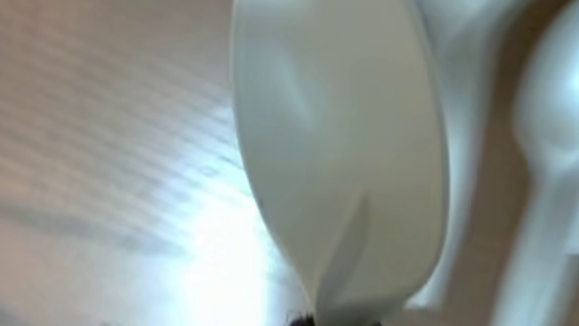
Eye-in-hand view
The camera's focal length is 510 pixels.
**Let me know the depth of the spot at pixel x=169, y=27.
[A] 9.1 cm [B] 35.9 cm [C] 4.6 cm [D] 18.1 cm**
[D] 18.1 cm

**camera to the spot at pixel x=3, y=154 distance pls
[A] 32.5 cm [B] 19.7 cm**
[B] 19.7 cm

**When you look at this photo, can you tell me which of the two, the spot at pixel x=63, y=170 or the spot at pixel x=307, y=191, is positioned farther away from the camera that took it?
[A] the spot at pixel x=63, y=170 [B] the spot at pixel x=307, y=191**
[A] the spot at pixel x=63, y=170

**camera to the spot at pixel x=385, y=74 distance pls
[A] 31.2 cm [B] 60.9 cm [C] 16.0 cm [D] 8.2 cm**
[C] 16.0 cm

